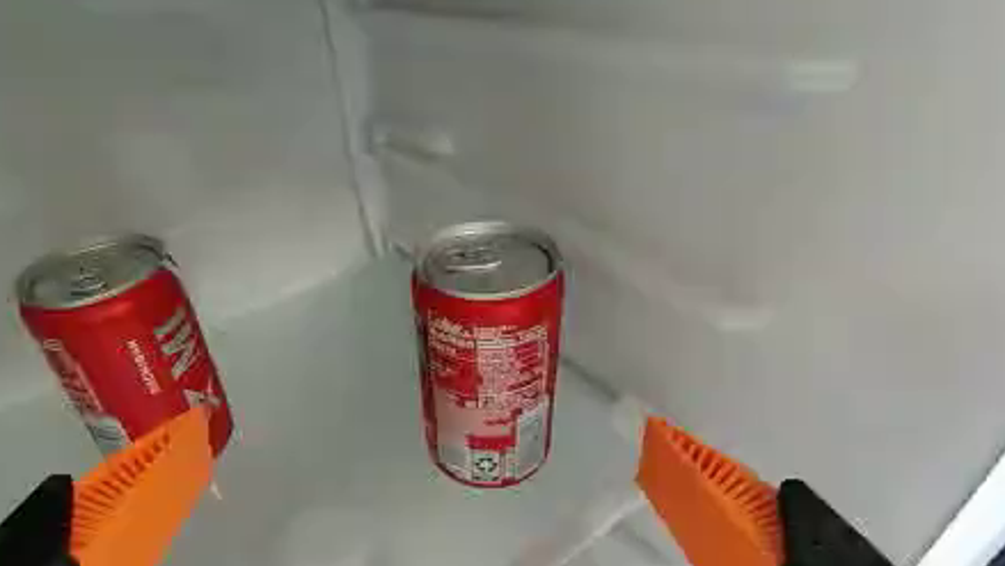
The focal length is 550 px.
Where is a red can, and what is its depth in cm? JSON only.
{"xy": [488, 280], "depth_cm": 18.9}
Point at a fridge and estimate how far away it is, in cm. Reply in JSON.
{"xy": [754, 14], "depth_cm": 16.3}
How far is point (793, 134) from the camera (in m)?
0.167
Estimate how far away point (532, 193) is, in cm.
27.1
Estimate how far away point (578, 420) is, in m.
0.270
